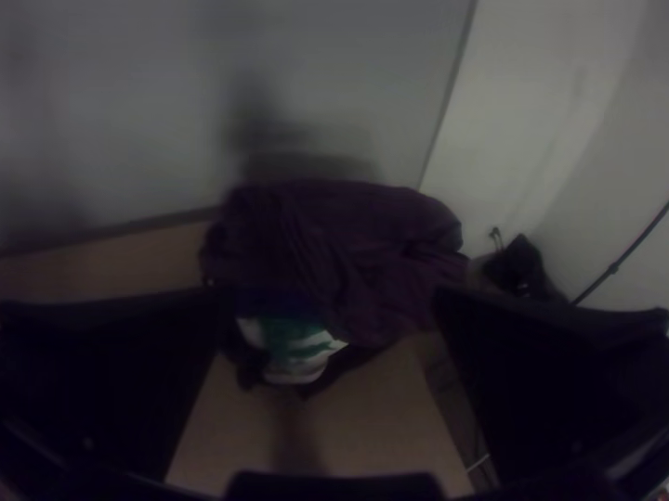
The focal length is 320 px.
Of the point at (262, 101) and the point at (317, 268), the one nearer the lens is the point at (317, 268).
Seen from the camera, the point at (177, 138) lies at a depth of 596 millimeters.
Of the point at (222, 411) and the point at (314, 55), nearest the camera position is the point at (222, 411).
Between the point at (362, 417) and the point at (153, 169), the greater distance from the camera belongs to the point at (153, 169).
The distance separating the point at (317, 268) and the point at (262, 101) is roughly 436 millimeters.
